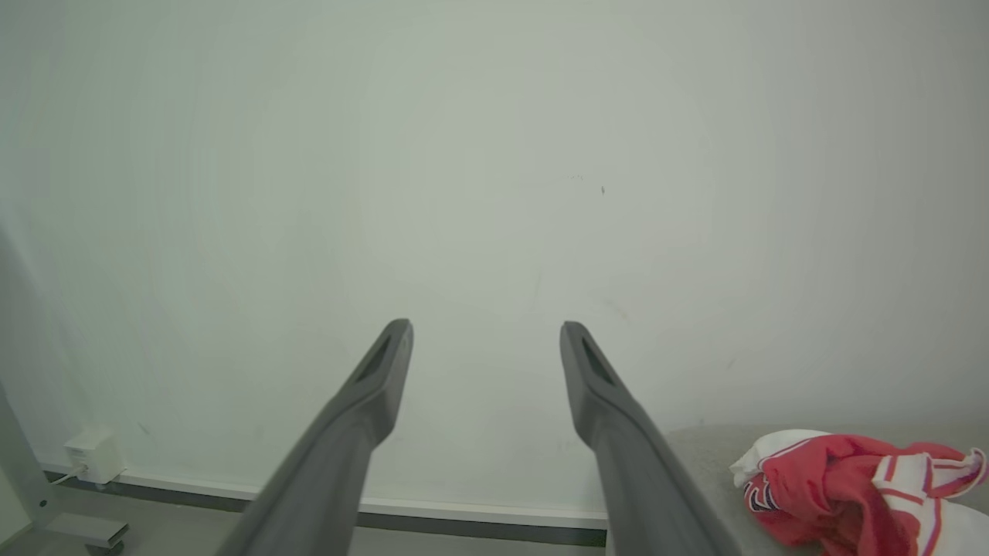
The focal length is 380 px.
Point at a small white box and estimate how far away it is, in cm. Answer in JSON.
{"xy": [93, 452], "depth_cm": 72.3}
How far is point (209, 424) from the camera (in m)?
0.70
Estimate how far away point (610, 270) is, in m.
0.51
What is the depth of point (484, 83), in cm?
46.0
